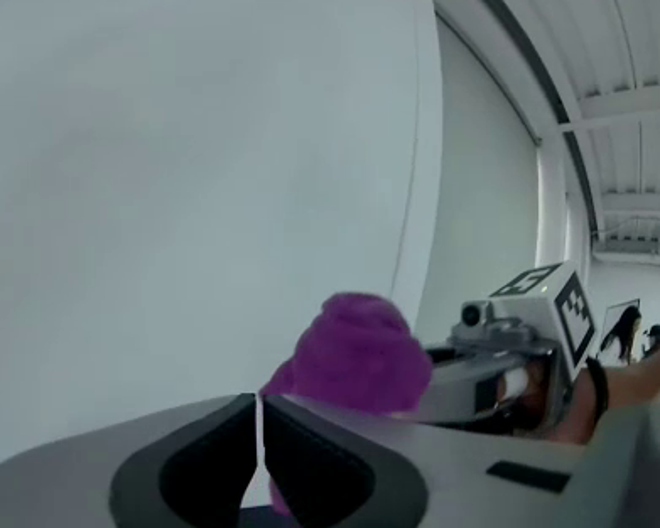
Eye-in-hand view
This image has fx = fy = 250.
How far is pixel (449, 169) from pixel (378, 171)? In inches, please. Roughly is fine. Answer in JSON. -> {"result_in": 27}
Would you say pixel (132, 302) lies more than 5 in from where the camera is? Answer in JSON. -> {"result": true}
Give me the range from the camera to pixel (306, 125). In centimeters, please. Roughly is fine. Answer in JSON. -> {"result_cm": 39}
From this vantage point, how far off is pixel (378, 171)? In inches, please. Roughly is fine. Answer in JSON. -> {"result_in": 19}
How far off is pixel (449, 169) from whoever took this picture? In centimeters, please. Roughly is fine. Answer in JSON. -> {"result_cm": 102}
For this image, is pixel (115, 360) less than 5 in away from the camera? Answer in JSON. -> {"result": false}
